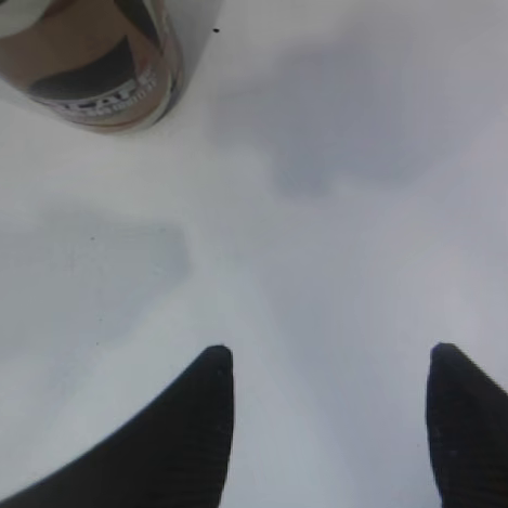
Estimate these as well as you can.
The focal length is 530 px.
[INFO] the bottle at (x=99, y=60) depth (cm): 14.8
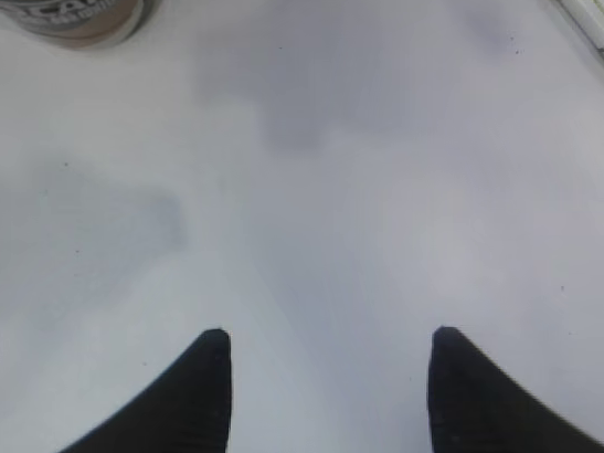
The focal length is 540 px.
[INFO] the bottle depth (cm): 17.5
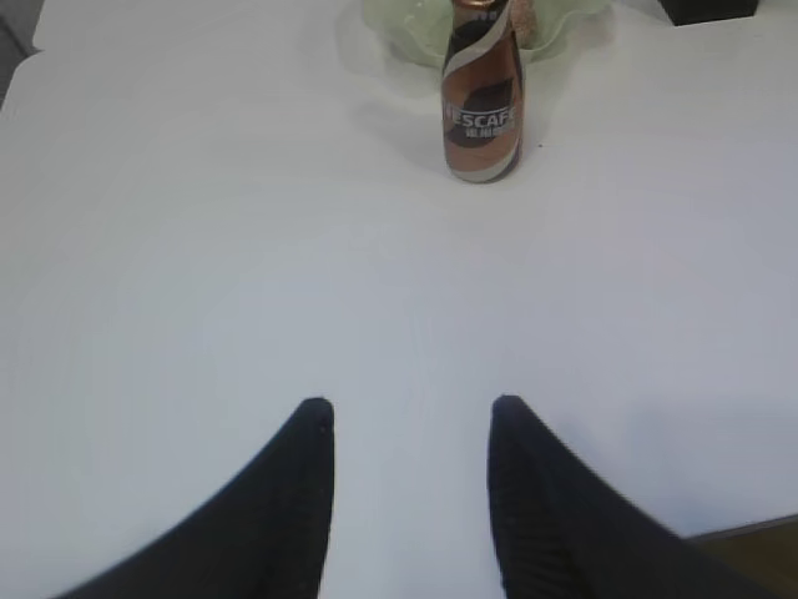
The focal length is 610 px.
[INFO] the bottle depth (cm): 38.4
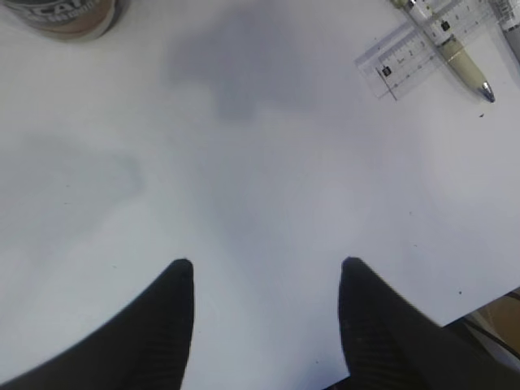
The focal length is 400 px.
[INFO] the bottle depth (cm): 18.7
